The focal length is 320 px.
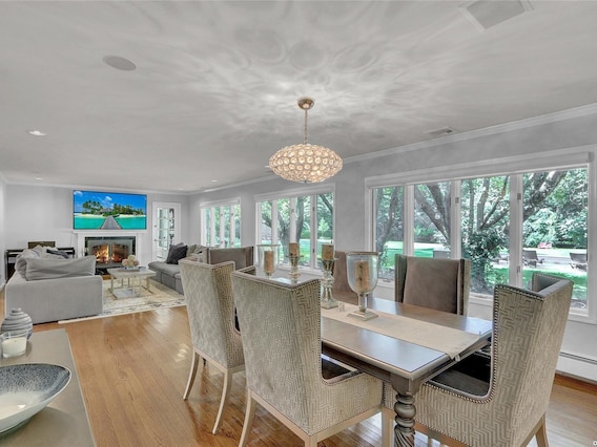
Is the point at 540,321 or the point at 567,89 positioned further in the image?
the point at 567,89

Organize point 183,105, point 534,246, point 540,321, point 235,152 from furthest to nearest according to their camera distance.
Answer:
1. point 235,152
2. point 534,246
3. point 183,105
4. point 540,321

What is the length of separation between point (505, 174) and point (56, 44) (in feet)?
12.7

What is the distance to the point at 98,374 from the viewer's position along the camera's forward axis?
283 cm

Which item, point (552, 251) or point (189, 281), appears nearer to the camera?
point (189, 281)

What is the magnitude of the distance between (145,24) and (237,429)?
247 centimetres

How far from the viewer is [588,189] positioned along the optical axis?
2.84 metres

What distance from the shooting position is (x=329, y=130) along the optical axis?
3423 millimetres

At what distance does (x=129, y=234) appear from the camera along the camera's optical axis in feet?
28.4

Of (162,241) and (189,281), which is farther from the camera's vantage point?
(162,241)

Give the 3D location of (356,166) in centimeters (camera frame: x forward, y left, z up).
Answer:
(474, -87, 86)

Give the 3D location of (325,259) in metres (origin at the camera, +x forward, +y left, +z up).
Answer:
(2.29, -0.19, -0.26)

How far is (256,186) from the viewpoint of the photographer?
6785 millimetres

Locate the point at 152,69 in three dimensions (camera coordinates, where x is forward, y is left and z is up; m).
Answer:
(2.07, 0.96, 1.02)

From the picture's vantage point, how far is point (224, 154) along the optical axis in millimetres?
4482

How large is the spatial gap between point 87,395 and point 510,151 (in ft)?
14.5

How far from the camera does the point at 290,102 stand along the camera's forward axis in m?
2.62

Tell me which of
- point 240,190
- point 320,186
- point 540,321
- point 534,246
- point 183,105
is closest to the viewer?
point 540,321

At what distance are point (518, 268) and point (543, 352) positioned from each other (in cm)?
230

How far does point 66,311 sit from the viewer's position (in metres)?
4.32

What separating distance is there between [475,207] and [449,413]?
8.98 ft

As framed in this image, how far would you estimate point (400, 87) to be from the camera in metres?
2.36

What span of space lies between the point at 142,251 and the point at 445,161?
8145 mm
